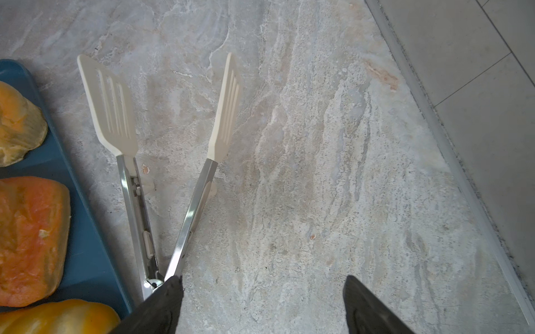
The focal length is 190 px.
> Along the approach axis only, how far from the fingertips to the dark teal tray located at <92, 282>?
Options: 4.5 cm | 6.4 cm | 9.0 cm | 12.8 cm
6.4 cm
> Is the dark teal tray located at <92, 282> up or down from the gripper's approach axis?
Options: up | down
down
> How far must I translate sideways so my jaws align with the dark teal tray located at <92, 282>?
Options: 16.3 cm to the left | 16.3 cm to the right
16.3 cm to the left
